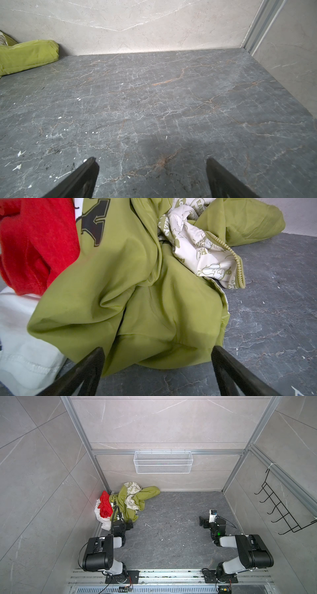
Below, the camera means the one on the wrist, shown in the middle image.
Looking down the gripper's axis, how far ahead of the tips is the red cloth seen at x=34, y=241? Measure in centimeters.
Approximately 6.3 cm.
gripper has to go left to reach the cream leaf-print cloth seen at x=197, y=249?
No.
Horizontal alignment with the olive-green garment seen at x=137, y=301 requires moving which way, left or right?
left
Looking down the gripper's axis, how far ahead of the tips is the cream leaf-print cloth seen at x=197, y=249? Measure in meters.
0.116 m.
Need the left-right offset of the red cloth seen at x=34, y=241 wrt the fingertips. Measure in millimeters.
That's 125 mm to the left.
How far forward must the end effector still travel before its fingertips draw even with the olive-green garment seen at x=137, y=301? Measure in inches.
About 2.7 in.
